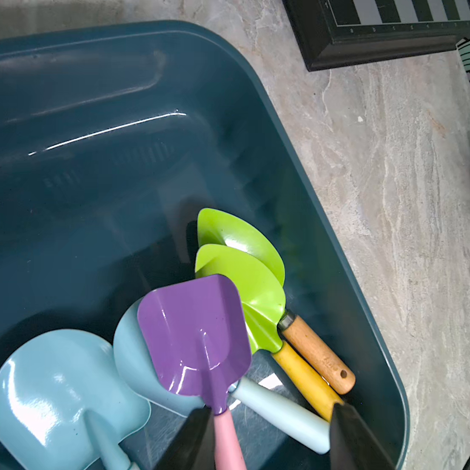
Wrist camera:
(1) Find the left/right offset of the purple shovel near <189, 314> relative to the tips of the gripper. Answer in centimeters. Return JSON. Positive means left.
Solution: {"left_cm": 5.6}
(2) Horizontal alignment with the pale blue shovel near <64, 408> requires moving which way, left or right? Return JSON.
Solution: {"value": "left"}
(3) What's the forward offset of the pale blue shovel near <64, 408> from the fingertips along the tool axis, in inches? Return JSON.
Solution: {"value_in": 2.3}
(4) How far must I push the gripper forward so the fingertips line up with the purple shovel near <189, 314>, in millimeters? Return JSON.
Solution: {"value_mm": 94}
